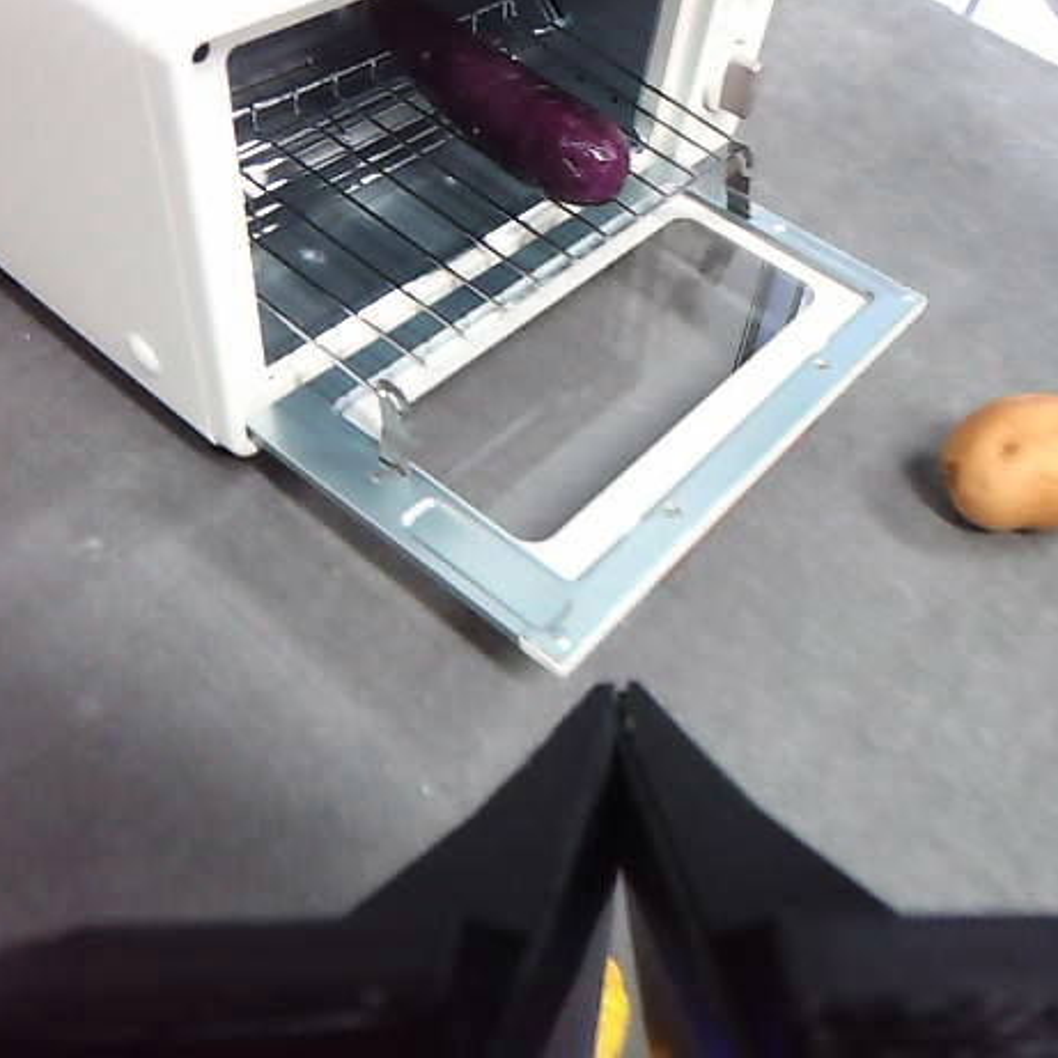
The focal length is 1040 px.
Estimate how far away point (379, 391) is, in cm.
39.0
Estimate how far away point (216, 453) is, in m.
0.448
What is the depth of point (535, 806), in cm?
9.7
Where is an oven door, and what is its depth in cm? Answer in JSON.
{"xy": [623, 393], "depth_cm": 51.3}
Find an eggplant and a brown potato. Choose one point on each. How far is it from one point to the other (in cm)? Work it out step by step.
Eggplant: at (510, 106), depth ≈ 49.9 cm
Brown potato: at (1043, 462), depth ≈ 46.1 cm
Gap in the image plane ≈ 29.4 cm
Depth gap = 49.9 - 46.1 = 3.8 cm
Total distance = √(gap in the image plane² + depth gap²) = √(29.4² + 3.8²) = 29.6 cm
